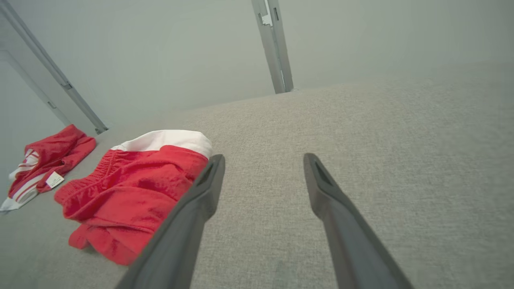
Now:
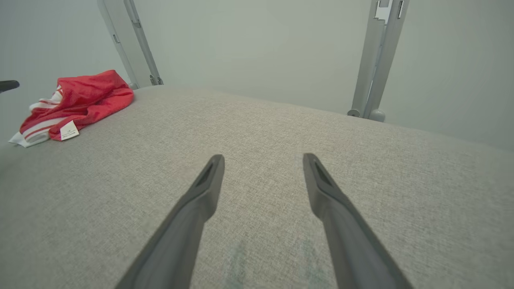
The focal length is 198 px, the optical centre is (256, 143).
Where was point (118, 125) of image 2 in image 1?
[95, 162]
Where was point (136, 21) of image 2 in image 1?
[66, 83]
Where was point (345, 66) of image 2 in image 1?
[257, 64]
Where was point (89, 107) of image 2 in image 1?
[63, 159]
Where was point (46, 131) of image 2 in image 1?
[34, 187]
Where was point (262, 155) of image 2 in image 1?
[211, 134]
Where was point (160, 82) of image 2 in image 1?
[109, 131]
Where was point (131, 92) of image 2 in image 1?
[92, 138]
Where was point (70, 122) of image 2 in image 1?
[53, 173]
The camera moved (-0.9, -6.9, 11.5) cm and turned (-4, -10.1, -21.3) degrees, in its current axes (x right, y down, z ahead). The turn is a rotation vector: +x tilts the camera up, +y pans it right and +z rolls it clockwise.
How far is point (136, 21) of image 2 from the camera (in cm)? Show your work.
In image 1: (66, 83)
Lens distortion: too large to triangulate
Estimated depth ≈ 86.5 cm
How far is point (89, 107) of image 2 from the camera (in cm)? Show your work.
In image 1: (63, 159)
Lens distortion: too large to triangulate
Estimated depth ≈ 35.4 cm
